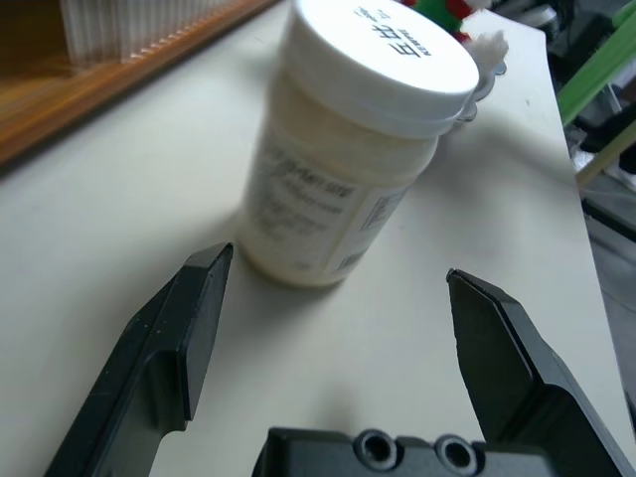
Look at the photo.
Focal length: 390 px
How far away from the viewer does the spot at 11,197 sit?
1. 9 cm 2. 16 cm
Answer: 2
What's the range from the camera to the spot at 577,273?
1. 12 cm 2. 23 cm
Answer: 2
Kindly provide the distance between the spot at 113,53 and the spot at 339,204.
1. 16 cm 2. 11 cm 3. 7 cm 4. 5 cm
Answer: 1
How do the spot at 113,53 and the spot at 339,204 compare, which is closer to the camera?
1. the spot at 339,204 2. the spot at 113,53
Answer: 1
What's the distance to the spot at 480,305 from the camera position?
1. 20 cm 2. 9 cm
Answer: 2
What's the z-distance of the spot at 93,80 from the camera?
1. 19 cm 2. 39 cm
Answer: 1
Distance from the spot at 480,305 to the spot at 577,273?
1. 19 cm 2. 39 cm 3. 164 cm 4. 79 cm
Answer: 1
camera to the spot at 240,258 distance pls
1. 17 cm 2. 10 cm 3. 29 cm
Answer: 1
